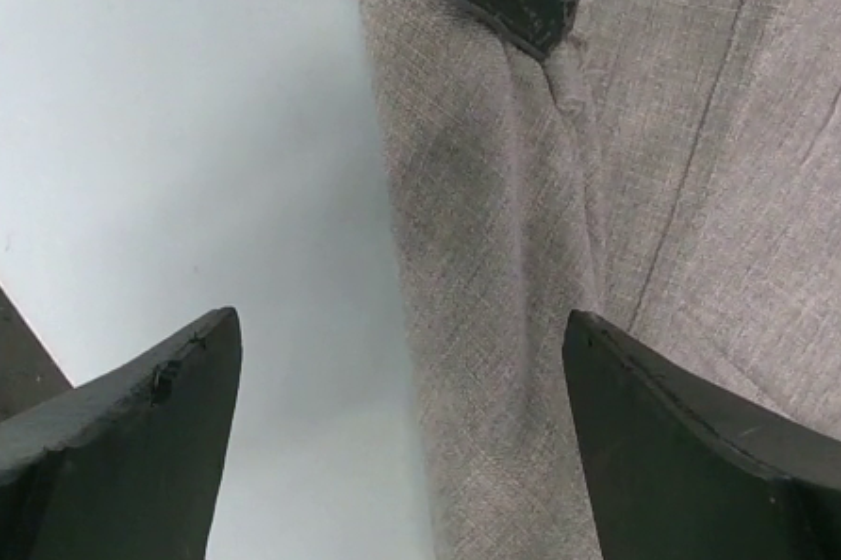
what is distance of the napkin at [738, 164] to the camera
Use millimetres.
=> 216 millimeters.
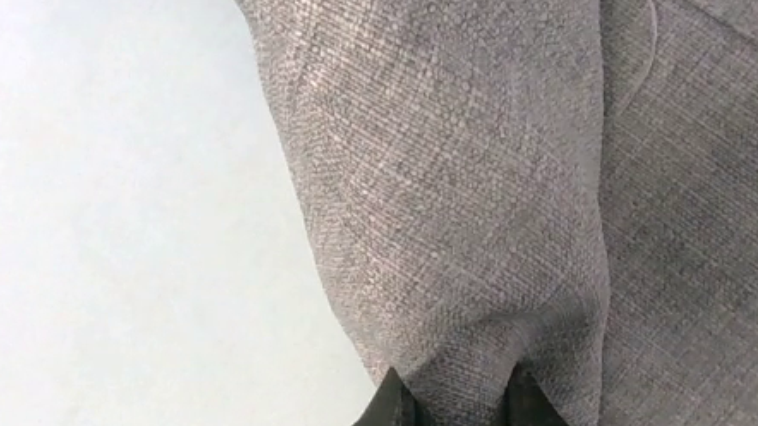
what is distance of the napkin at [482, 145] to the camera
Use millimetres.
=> 115 millimeters.
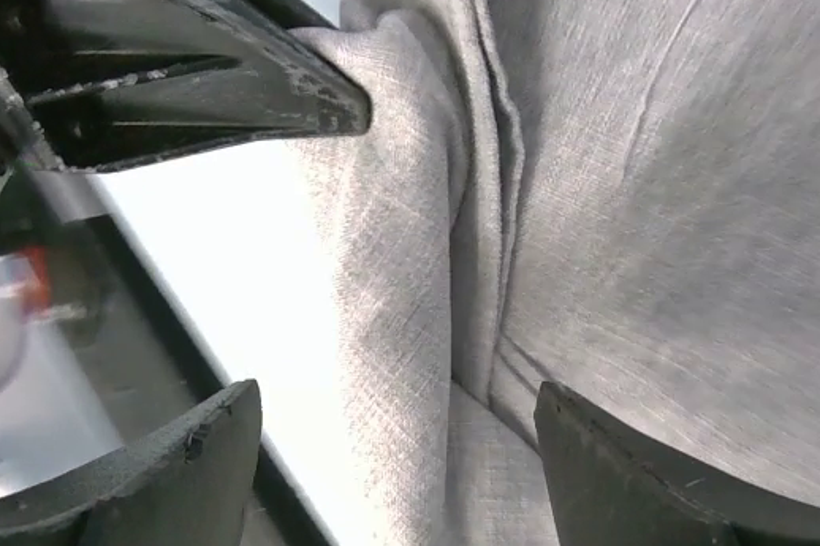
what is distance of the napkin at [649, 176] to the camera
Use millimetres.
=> 148 millimeters.
